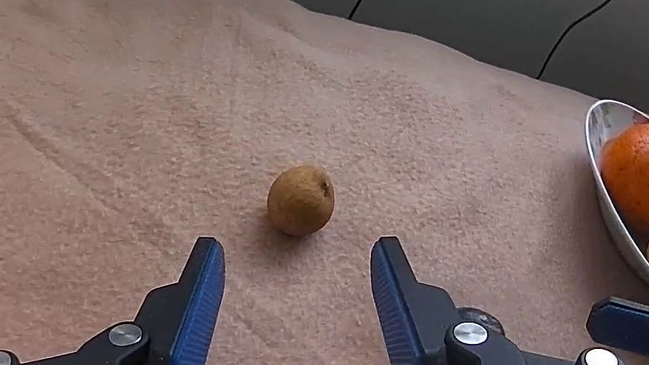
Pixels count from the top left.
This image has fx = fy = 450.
> How far does the brown fruit lie from the point of view of this shot? I need it in cm. No need to be exact. Leave out the unit.
16
> For a 4 cm opening, is the brown fruit narrow enough? Yes or no?
Yes.
